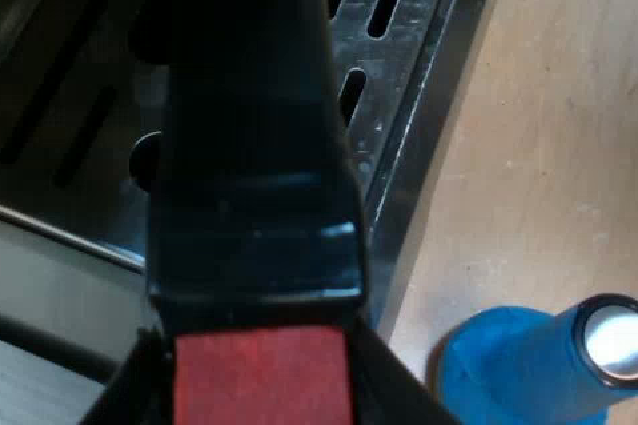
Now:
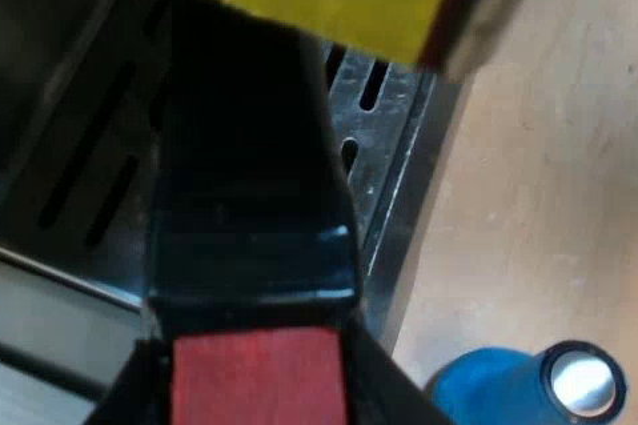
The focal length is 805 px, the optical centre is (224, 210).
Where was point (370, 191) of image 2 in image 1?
[379, 127]
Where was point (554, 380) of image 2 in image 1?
[588, 338]
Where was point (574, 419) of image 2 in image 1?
[610, 381]
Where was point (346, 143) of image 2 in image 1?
[352, 73]
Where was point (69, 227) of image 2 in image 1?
[36, 165]
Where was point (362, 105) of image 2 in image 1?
[371, 32]
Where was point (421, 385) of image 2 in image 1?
[429, 348]
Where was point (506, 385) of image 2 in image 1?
[529, 347]
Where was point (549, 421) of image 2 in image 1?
[577, 386]
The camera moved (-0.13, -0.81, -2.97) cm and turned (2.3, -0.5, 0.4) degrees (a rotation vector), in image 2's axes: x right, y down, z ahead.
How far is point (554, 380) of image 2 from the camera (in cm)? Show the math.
In image 1: (588, 338)
Lens distortion: small
Corrected for the turn = (588, 338) rotated by (-2.3, 0.5, -0.4) degrees = (600, 369)
Disparity in x = 600 − 554 = 46 px
Pixels from centre = 600 − 224 = 376 px
Depth = (focal length × move right − pixels from centre × move ahead) ÷ disparity = (805 × (-0.13) − 376 × (-2.97)) ÷ 46 = (-104.65 − (-1116.72)) ÷ 46 = 1012.07 ÷ 46 = 22.0 cm
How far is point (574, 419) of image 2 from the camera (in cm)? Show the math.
In image 1: (610, 381)
Lens distortion: small
Corrected for the turn = (610, 381) rotated by (-2.3, 0.5, -0.4) degrees = (624, 413)
Disparity in x = 624 − 574 = 50 px
Pixels from centre = 624 − 224 = 400 px
Depth = (focal length × move right − pixels from centre × move ahead) ÷ disparity = (805 × (-0.13) − 400 × (-2.97)) ÷ 50 = (-104.65 − (-1188)) ÷ 50 = 1083.35 ÷ 50 = 21.7 cm
